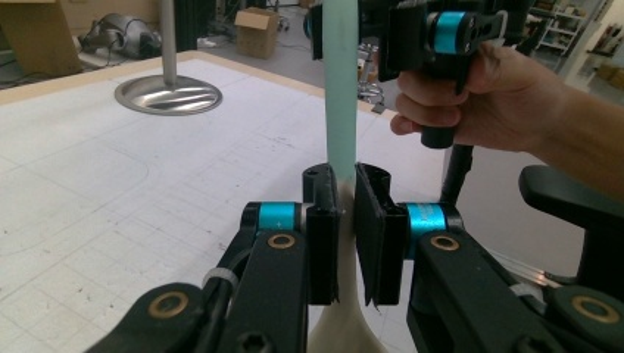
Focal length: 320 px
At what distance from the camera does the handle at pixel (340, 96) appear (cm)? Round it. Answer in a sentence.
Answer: The z-distance from the camera to the handle at pixel (340, 96) is 9 centimetres.
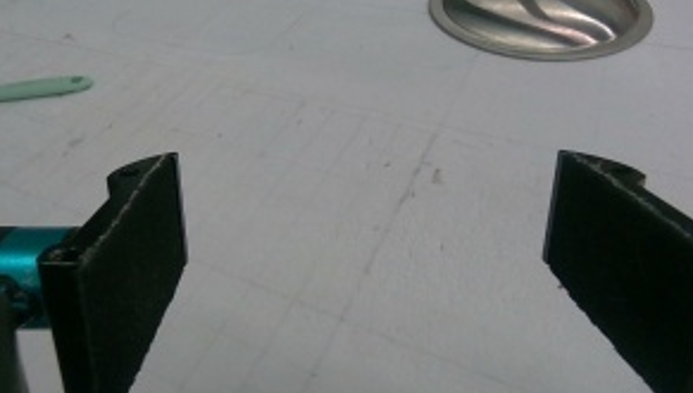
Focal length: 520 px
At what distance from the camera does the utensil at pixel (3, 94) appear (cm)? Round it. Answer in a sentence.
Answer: The z-distance from the camera to the utensil at pixel (3, 94) is 32 centimetres.
